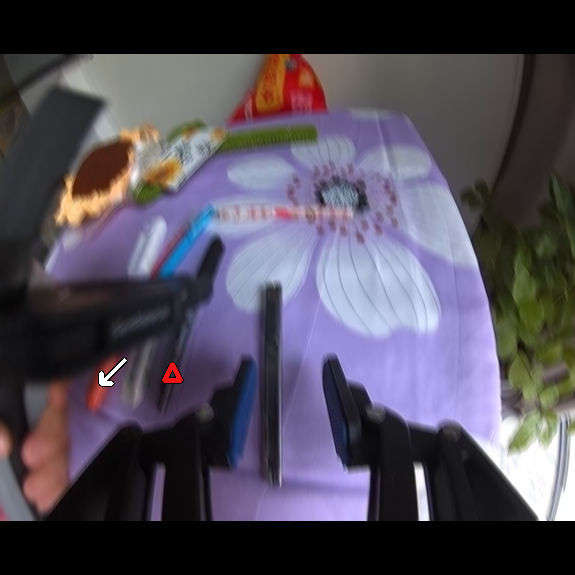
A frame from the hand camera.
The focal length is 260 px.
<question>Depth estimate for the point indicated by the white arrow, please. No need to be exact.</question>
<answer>approx. 155 millimetres</answer>
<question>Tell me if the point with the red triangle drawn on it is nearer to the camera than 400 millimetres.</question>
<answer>yes</answer>
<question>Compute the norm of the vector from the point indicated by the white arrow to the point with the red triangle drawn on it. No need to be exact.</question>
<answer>approx. 72 millimetres</answer>
